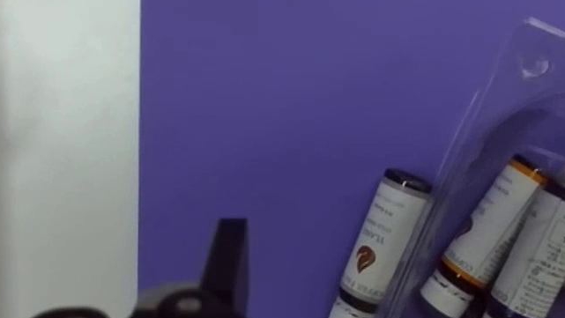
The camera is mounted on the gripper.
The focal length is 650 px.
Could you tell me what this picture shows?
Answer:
Several small labelled bottles with dark caps, some in a clear plastic tray and one beside it, lie on a purple surface next to a whitish strip, with a dark gripper part at the bottom edge.
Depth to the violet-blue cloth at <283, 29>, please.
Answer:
Approximately 0.296m
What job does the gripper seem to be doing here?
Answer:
Probably picking up or packing small bottles
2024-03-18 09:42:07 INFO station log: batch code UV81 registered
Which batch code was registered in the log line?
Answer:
UV81
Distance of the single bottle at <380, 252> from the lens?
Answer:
Approximately 0.285m
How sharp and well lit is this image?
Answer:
It is rather soft and a bit dim, with the dark gripper part at the bottom especially blurry.
